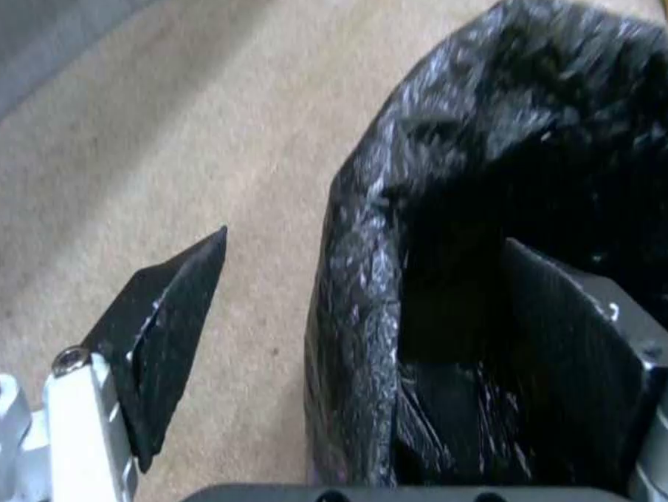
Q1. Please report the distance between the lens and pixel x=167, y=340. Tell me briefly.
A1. Pixel x=167, y=340 sits about 83 mm away.

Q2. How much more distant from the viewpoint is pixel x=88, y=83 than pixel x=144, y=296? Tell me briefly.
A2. 350 mm.

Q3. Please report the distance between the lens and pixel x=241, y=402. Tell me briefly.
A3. Close to 339 mm.

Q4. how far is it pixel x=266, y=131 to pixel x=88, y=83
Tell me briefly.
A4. Roughly 215 mm.

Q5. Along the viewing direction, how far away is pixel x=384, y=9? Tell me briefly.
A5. 574 mm from the camera.

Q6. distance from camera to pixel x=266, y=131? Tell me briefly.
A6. 452 mm.

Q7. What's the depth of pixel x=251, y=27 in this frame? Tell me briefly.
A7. 512 mm, roughly.

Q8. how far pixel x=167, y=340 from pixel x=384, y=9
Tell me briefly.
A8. It comes to 591 mm.

